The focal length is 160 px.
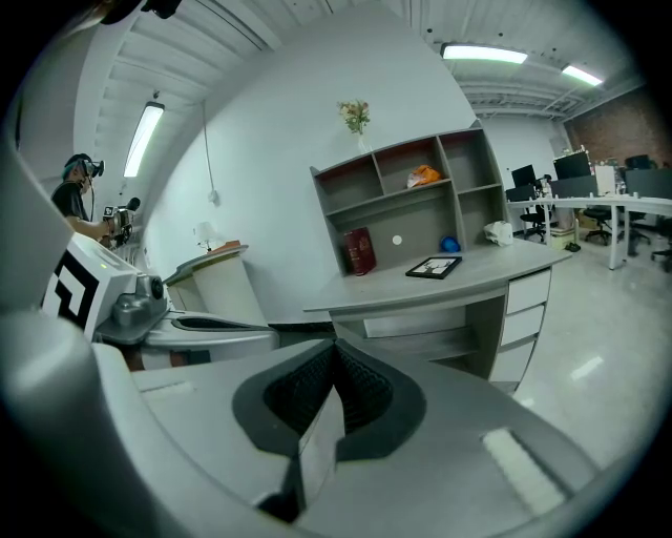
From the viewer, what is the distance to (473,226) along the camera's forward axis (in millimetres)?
673

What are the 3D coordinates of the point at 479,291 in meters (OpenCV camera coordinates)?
(0.433, 0.085, 0.380)

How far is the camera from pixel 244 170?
0.991 metres

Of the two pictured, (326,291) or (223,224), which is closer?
(326,291)

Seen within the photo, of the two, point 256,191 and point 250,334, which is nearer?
point 250,334

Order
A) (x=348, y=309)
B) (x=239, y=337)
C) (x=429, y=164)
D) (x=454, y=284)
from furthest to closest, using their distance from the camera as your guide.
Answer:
(x=429, y=164) > (x=348, y=309) > (x=454, y=284) > (x=239, y=337)

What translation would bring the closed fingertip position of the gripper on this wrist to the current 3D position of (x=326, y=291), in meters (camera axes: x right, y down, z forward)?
(-0.036, 0.070, 0.579)

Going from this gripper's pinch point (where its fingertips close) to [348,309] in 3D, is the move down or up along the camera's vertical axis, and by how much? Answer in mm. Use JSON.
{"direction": "down", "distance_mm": 103}

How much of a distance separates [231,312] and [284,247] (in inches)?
20.67

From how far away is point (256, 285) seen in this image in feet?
4.013

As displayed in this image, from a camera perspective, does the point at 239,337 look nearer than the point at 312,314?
Yes

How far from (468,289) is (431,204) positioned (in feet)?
1.712

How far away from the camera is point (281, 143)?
0.861 m

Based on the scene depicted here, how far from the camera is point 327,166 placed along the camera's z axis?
827 mm

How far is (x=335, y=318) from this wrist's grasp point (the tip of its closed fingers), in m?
0.489

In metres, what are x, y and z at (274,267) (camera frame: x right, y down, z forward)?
(-0.448, 0.028, 1.116)

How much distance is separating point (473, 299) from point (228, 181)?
164.9cm

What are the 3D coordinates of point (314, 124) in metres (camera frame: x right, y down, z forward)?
(-0.129, -0.841, 0.775)

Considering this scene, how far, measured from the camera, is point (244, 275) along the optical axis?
834mm

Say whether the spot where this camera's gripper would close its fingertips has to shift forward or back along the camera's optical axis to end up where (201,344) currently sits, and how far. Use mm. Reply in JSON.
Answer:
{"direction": "back", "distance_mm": 34}

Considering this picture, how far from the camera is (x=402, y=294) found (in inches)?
18.20

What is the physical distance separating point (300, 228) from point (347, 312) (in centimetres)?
64.4

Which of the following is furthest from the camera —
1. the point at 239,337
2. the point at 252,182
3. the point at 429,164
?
the point at 252,182

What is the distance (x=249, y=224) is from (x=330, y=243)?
657mm

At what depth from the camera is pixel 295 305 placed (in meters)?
1.149

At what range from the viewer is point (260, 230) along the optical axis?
107.1 cm

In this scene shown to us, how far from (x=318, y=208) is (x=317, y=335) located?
89.0cm
